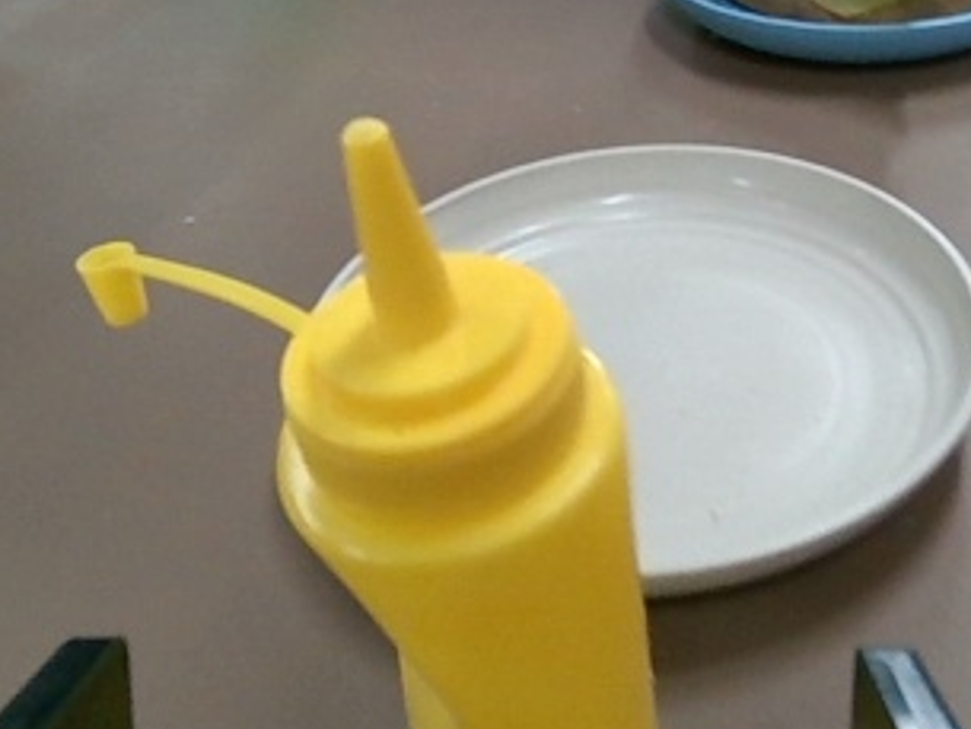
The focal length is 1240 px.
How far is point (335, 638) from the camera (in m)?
0.303
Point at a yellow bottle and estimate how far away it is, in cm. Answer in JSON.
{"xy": [453, 453], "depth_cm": 14.2}
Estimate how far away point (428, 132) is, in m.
0.527
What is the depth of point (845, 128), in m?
0.497
